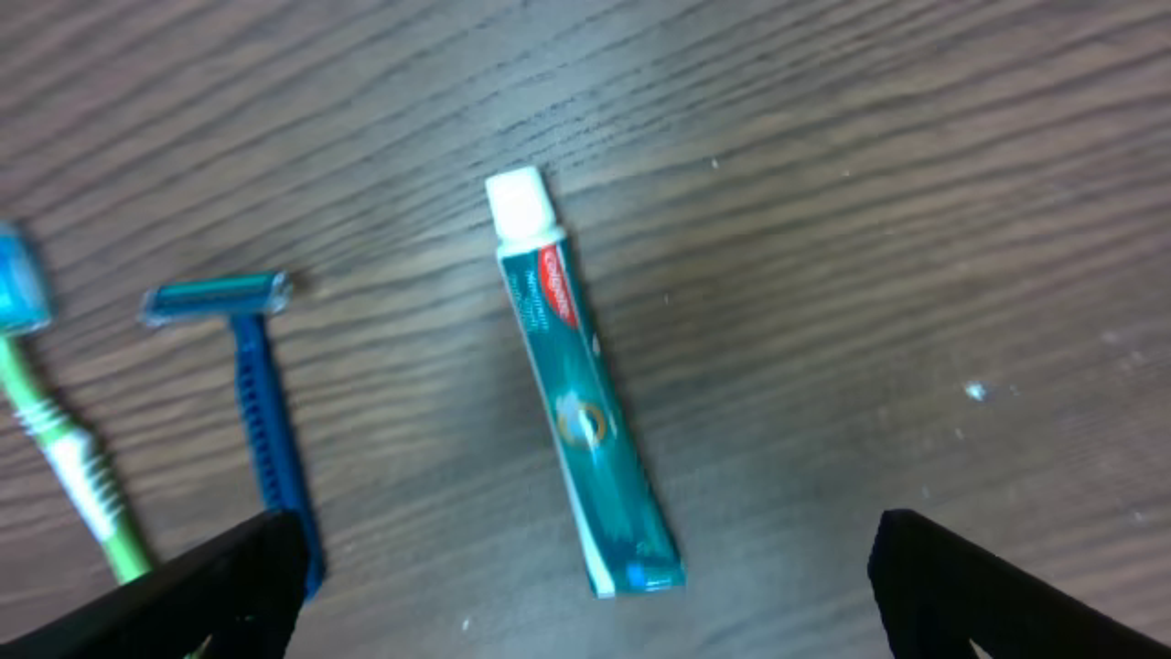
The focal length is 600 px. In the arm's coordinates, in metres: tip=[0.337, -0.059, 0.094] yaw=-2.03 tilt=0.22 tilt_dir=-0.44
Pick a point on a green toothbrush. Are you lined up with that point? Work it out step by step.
Green toothbrush: at (70, 449)
Spot straight below the gripper: (582, 387)
Offset right in the picture ≈ -0.171 m
Offset up in the picture ≈ -0.028 m
Picture right, in the arm's axes = (cos(yaw), sin(yaw)) = (cos(-2.03), sin(-2.03)) = (-0.443, -0.896)
Picture up, in the arm's axes = (-sin(yaw), cos(yaw)) = (0.896, -0.443)
Move = offset right × picture right + offset up × picture up = -0.171 × (-0.443, -0.896) + (-0.028) × (0.896, -0.443) = (0.051, 0.166) m
Target = tip + move = (0.337, -0.059) + (0.051, 0.166) = (0.388, 0.107) m
Length of the move = √(0.051² + 0.166²) = 0.174 m
Lined up (within 0.02 m)? 0.174 ≥ 0.02, so no
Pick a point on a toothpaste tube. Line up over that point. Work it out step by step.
Toothpaste tube: at (628, 548)
Spot straight below the gripper: (582, 387)
Offset right in the picture ≈ 0.016 m
Offset up in the picture ≈ -0.057 m
Picture right, in the arm's axes = (cos(yaw), sin(yaw)) = (cos(-2.03), sin(-2.03)) = (-0.443, -0.896)
Picture up, in the arm's axes = (-sin(yaw), cos(yaw)) = (0.896, -0.443)
Move = offset right × picture right + offset up × picture up = 0.016 × (-0.443, -0.896) + (-0.057) × (0.896, -0.443) = (-0.058, 0.011) m
Target = tip + move = (0.337, -0.059) + (-0.058, 0.011) = (0.279, -0.048) m
Length of the move = √((-0.058)² + 0.011²) = 0.059 m
Lined up before moving (within 0.02 m)? 0.059 ≥ 0.02, so no
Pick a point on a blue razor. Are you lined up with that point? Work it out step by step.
Blue razor: at (246, 295)
Spot straight below the gripper: (582, 387)
Offset right in the picture ≈ -0.102 m
Offset up in the picture ≈ 0.025 m
Picture right, in the arm's axes = (cos(yaw), sin(yaw)) = (cos(-2.03), sin(-2.03)) = (-0.443, -0.896)
Picture up, in the arm's axes = (-sin(yaw), cos(yaw)) = (0.896, -0.443)
Move = offset right × picture right + offset up × picture up = -0.102 × (-0.443, -0.896) + 0.025 × (0.896, -0.443) = (0.068, 0.080) m
Target = tip + move = (0.337, -0.059) + (0.068, 0.080) = (0.405, 0.021) m
Length of the move = √(0.068² + 0.080²) = 0.105 m
Lined up (within 0.02 m)? 0.105 ≥ 0.02, so no
